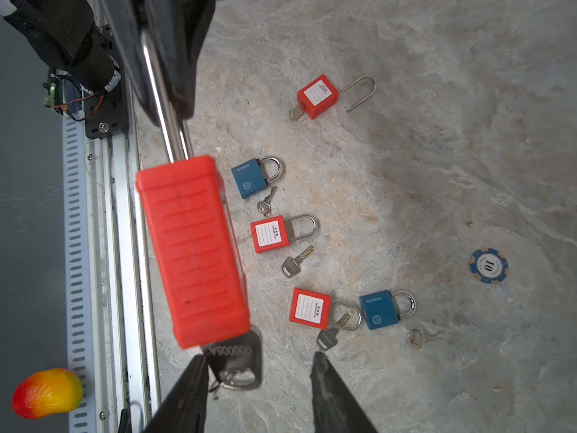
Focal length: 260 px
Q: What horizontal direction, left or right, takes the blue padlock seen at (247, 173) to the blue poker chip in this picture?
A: right
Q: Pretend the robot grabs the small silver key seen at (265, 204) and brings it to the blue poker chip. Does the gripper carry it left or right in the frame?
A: right
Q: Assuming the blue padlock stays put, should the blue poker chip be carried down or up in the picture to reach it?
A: up
